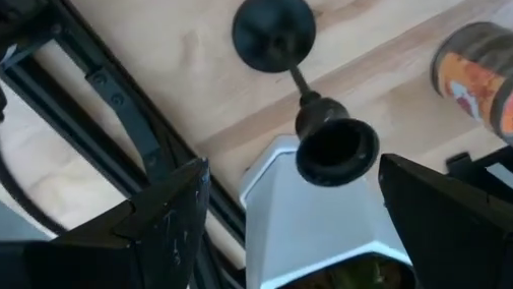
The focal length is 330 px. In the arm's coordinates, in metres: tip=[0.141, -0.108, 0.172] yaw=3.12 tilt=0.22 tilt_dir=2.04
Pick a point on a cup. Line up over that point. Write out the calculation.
Cup: pixel (324, 124)
Spot straight below the gripper: (250, 17)
Error right in the image ≈ 0.018 m
Error up in the image ≈ -0.001 m
Image right, in the arm's axes = (cos(yaw), sin(yaw)) = (cos(3.12), sin(3.12)) = (-1.000, 0.022)
Image up, in the arm's axes = (-sin(yaw), cos(yaw)) = (-0.022, -1.000)
Move = error right · image right + error up · image up = 0.018 · (-1.000, 0.022) + (-0.001) · (-0.022, -1.000) = (-0.018, 0.001) m
Target = tip + move = (0.141, -0.108) + (-0.018, 0.001) = (0.123, -0.107) m
Distance to move = √((-0.018)² + 0.001²) = 0.018 m
Lined up to begin with (within 0.02 m)? 0.018 < 0.02, so yes
